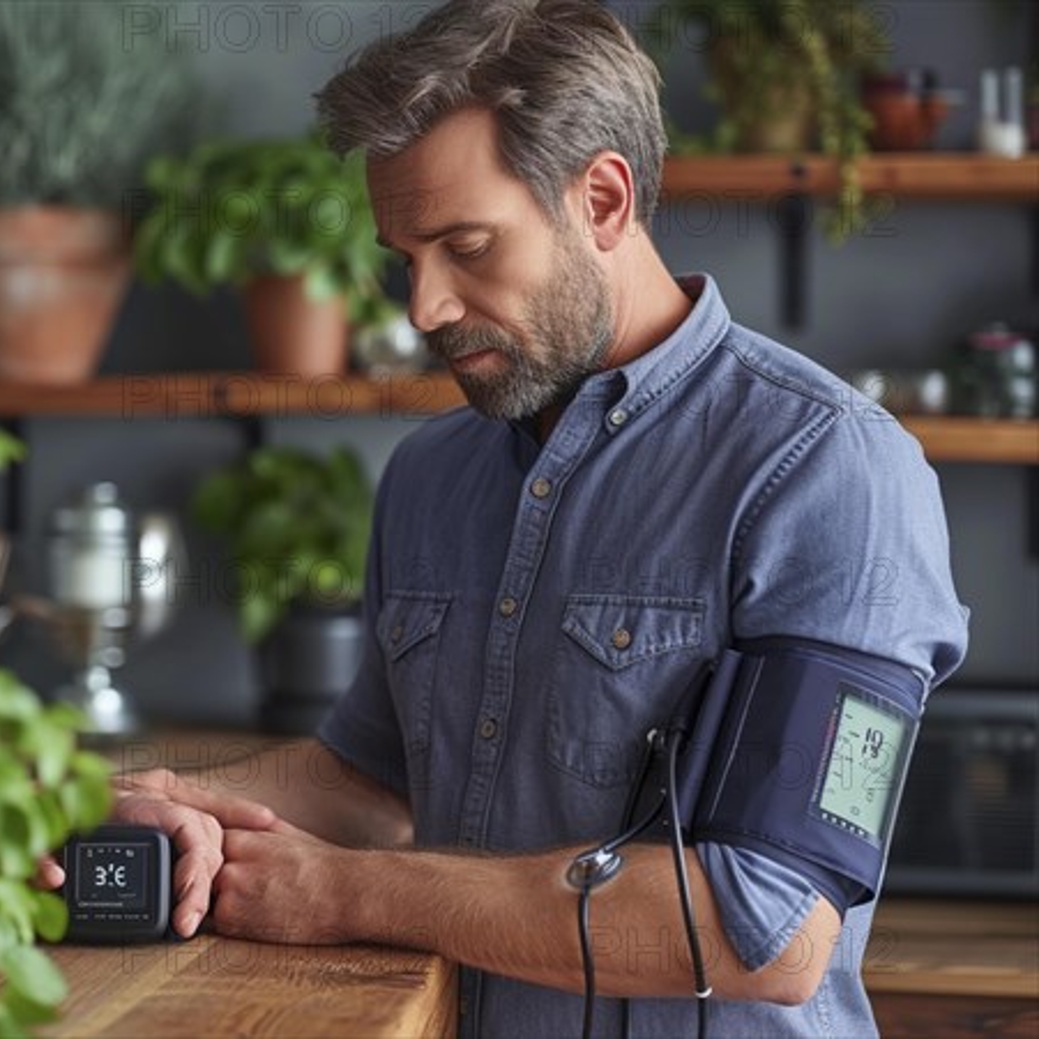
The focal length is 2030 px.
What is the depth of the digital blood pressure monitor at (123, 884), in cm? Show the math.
Opposite edges: (117, 824), (117, 945)
Real size ≈ 7.9 cm
Size in the image = 945 − 824 = 121 px
Distance = focal length × real size / size in the image = 2030 × 7.9 / 121 = 132.5 cm
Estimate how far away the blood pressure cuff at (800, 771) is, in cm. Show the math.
Opposite edges: (881, 658), (827, 893)
Real size ≈ 16.3 cm
Size in the image = √((881 − 827)² + (893 − 658)²) = 241 px
Distance = focal length × real size / size in the image = 2030 × 16.3 / 241 = 137.3 cm
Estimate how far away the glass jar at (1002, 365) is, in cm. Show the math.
Opposite edges: (996, 323), (997, 419)
Real size ≈ 12.8 cm
Size in the image = √((997 − 996)² + (419 − 323)²) = 96 px
Distance = focal length × real size / size in the image = 2030 × 12.8 / 96 = 270.7 cm
